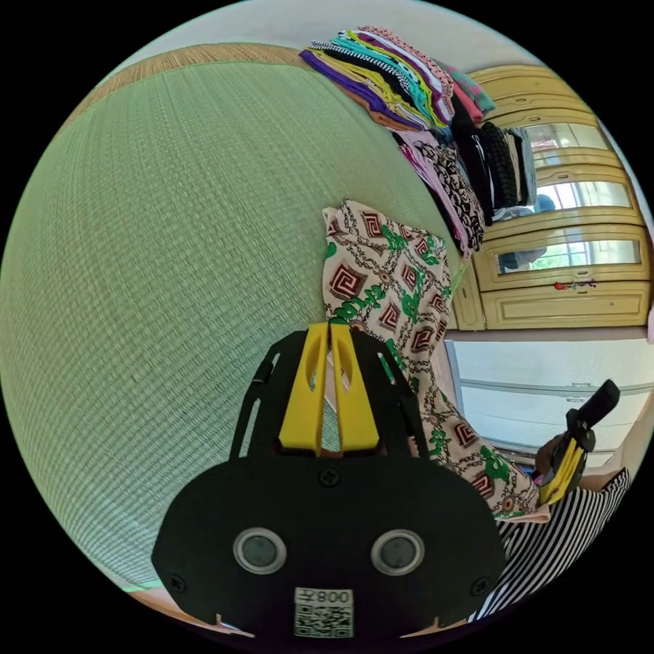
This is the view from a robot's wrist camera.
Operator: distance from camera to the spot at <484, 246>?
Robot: 130.7 centimetres.
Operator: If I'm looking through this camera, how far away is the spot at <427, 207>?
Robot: 52.1 centimetres.
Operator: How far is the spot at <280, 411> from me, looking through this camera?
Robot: 7.1 centimetres.
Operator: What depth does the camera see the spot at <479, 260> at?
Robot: 142.3 centimetres.
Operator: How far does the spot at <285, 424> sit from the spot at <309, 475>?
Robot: 2.4 centimetres.
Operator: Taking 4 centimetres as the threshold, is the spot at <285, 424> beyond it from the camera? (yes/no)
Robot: Yes.
